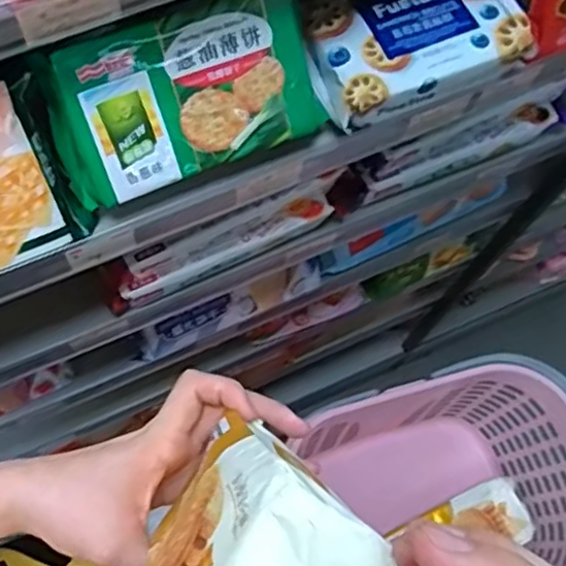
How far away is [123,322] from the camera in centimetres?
66.2

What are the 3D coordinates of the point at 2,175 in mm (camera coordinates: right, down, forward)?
(-178, -68, 437)

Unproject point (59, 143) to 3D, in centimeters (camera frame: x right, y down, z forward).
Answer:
(-15.4, -9.6, 47.8)

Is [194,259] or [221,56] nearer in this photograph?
[221,56]

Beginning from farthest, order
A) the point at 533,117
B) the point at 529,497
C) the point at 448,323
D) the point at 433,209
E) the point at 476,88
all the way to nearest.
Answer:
the point at 448,323
the point at 529,497
the point at 433,209
the point at 533,117
the point at 476,88

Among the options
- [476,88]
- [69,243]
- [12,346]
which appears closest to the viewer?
[69,243]

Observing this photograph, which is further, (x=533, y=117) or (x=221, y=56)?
(x=533, y=117)

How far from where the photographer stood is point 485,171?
2.474 ft

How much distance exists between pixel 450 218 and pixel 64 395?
52.2 centimetres

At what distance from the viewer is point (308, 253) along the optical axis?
0.717m

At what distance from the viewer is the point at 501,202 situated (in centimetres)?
94.1

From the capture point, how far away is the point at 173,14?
447 millimetres

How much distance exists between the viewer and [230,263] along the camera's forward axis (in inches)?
26.51

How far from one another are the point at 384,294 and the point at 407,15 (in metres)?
0.571

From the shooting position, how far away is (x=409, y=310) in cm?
127.6

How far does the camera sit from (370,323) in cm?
125.5

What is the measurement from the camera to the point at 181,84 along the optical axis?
467mm

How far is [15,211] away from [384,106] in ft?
0.892

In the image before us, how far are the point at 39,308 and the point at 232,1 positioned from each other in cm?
34.4

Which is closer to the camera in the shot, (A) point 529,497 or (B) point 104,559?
(B) point 104,559

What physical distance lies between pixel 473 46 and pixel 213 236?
0.256 metres

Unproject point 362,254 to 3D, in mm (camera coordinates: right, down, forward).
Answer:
(97, -35, 874)

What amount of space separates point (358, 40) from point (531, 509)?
767 mm
